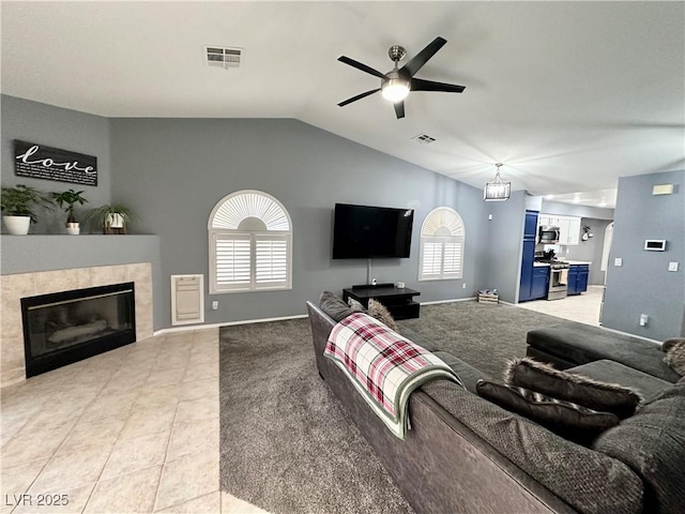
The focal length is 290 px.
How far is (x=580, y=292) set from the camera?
8.14m

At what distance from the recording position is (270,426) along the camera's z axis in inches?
88.8

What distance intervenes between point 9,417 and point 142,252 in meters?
2.08

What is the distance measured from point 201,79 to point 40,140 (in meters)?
2.01

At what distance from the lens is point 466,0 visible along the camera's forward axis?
2.06 m

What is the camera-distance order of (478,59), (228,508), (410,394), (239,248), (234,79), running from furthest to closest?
1. (239,248)
2. (234,79)
3. (478,59)
4. (228,508)
5. (410,394)

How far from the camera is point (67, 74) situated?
2.75m

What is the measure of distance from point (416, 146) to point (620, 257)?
3.82 m

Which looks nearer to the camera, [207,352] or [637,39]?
[637,39]

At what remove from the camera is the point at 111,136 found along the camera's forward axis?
382 centimetres

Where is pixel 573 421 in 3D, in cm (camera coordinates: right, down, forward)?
(91, 65, 114)

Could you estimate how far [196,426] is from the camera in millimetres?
2246

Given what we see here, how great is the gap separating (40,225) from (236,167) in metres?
2.39

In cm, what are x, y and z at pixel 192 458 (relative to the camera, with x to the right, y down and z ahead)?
(-101, 135, 193)

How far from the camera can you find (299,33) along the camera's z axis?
2518 millimetres

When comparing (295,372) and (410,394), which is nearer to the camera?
(410,394)

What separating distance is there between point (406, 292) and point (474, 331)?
4.12 ft

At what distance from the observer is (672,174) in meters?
4.19

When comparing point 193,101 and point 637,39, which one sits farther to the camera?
point 193,101

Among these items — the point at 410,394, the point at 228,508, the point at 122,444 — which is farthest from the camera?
the point at 122,444

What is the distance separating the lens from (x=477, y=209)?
6.72 meters

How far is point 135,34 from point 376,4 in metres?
1.91

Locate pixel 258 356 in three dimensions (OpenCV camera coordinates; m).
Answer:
(-1.02, 1.21, 3.52)
